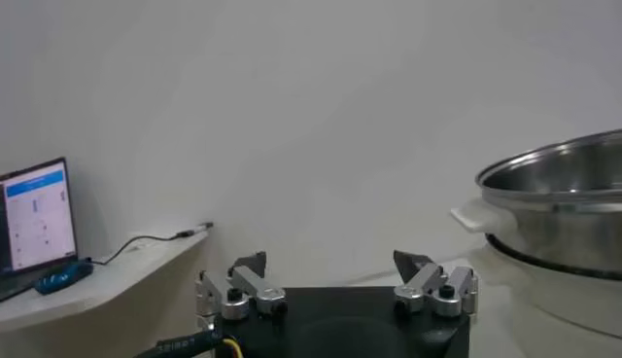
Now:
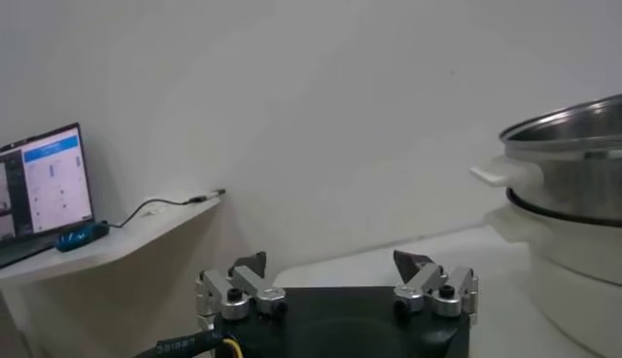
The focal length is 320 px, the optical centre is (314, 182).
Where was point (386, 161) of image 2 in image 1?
[372, 195]
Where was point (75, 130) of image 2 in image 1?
[61, 165]
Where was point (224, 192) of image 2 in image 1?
[212, 225]
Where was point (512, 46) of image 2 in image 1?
[488, 85]
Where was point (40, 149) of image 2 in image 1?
[23, 183]
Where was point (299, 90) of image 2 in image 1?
[287, 126]
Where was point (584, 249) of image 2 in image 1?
[559, 294]
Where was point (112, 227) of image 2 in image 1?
[96, 264]
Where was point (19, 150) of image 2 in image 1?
[2, 184]
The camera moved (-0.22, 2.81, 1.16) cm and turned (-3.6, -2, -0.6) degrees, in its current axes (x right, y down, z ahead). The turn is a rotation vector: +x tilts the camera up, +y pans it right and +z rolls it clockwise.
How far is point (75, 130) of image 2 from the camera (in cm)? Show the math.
In image 1: (61, 165)
Lens distortion: small
With the camera's turn undone = (61, 165) rotated by (3.6, 2, 0.6) degrees = (78, 143)
Shift in y = 143 − 130 = 13 px
Pixels from centre = 143 − 182 = -39 px
Depth = (focal length × move down − pixels from centre × move ahead) / shift = (320 × 2.81 − (-39) × 1.16) / 13 = (899.2 − (-45.24)) / 13 = 944.44 / 13 = 72.6 cm
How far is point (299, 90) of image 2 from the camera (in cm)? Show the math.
In image 1: (287, 126)
Lens distortion: small
With the camera's turn undone = (287, 126) rotated by (3.6, 2, 0.6) degrees = (299, 105)
Shift in y = 105 − 90 = 15 px
Pixels from centre = 105 − 182 = -77 px
Depth = (focal length × move down − pixels from centre × move ahead) / shift = (320 × 2.81 − (-77) × 1.16) / 15 = (899.2 − (-89.32)) / 15 = 988.52 / 15 = 65.9 cm
